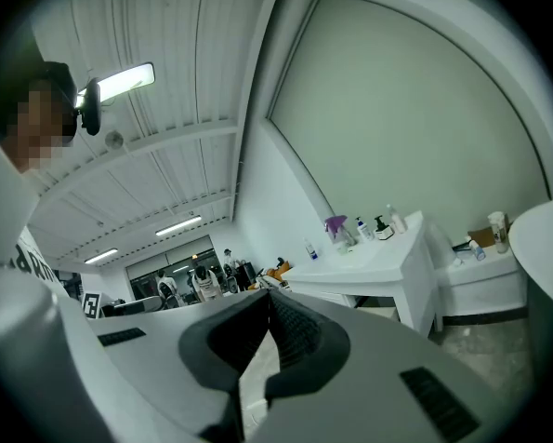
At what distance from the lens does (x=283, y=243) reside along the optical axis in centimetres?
208.2

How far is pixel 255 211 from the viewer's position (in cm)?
267.2

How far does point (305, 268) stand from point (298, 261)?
85.3 cm

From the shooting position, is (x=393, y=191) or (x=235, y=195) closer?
(x=393, y=191)

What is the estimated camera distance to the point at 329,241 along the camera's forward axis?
124.6 centimetres

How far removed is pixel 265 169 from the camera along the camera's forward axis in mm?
1783

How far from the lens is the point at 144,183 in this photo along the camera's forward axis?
5.673 ft

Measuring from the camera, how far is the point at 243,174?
2.542 meters

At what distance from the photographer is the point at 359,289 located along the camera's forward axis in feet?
1.719

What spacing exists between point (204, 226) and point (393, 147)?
15.758 feet

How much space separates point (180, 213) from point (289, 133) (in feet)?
9.150

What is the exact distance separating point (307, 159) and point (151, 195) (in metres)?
2.718

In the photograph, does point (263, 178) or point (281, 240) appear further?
point (281, 240)

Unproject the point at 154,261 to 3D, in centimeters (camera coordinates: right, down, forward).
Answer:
(-389.0, 127.0, 353.3)

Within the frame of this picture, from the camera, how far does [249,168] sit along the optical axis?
2.185 meters

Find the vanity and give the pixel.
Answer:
(386, 261)

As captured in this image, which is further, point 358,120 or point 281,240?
point 281,240

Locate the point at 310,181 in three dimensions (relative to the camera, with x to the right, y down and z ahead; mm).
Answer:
(349, -400, 1375)
